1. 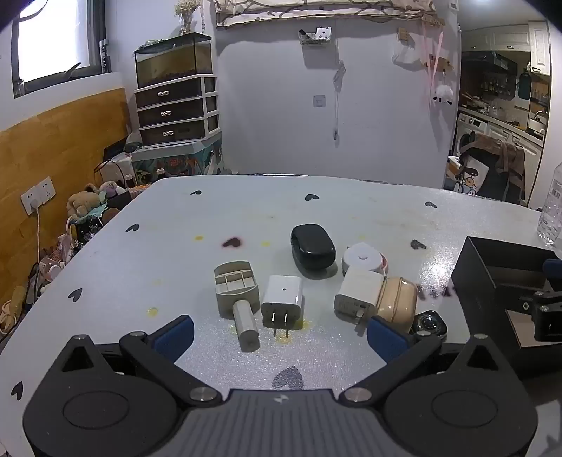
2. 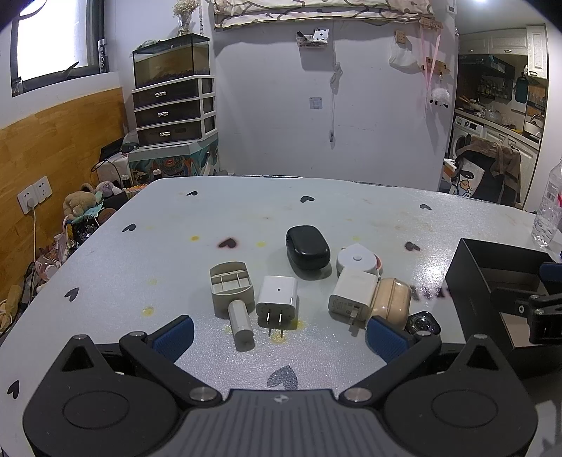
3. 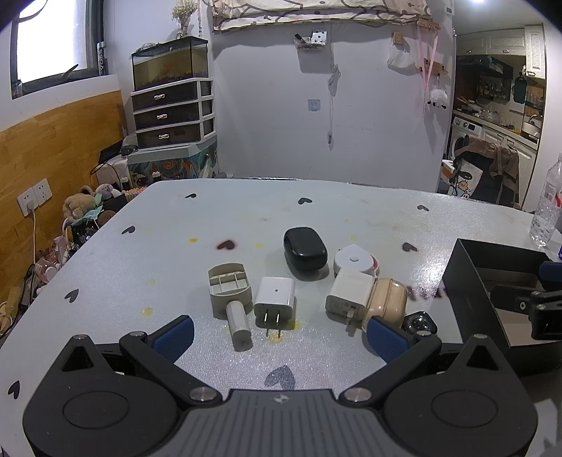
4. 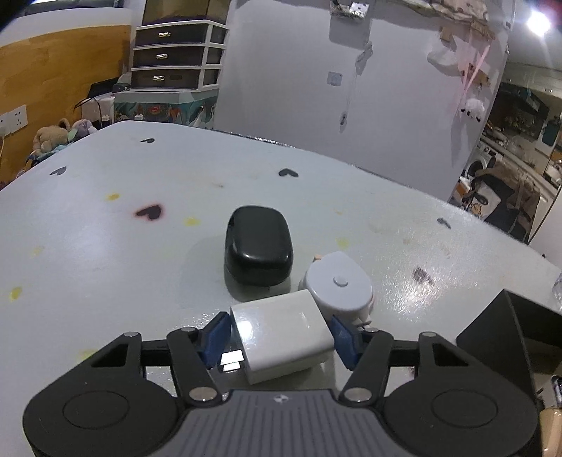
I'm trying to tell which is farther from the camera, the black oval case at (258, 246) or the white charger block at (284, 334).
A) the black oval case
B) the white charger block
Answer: A)
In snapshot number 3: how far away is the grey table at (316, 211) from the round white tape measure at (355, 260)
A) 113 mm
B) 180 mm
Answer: B)
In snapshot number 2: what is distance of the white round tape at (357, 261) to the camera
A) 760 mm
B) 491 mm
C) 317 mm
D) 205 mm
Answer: C)
